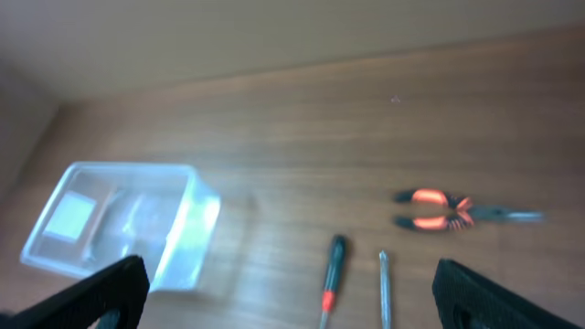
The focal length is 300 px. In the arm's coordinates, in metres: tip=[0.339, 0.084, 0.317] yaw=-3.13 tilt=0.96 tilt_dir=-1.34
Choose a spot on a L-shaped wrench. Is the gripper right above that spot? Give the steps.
L-shaped wrench: pixel (384, 291)
Going straight down, the gripper lands at: (370, 310)
Offset right in the image ≈ 0.020 m
Offset up in the image ≈ 0.022 m
Image right, in the arm's axes = (cos(yaw), sin(yaw)) = (cos(-3.13), sin(-3.13)) = (-1.000, -0.012)
Image up, in the arm's axes = (-sin(yaw), cos(yaw)) = (0.012, -1.000)
Move = offset right × image right + offset up × image up = 0.020 × (-1.000, -0.012) + 0.022 × (0.012, -1.000) = (-0.020, -0.022) m
New position = tip + move = (0.339, 0.084) + (-0.020, -0.022) = (0.319, 0.062) m
Distance to move = √((-0.020)² + (-0.022)²) = 0.030 m
Lined up (within 0.02 m)? 0.030 ≥ 0.02, so no
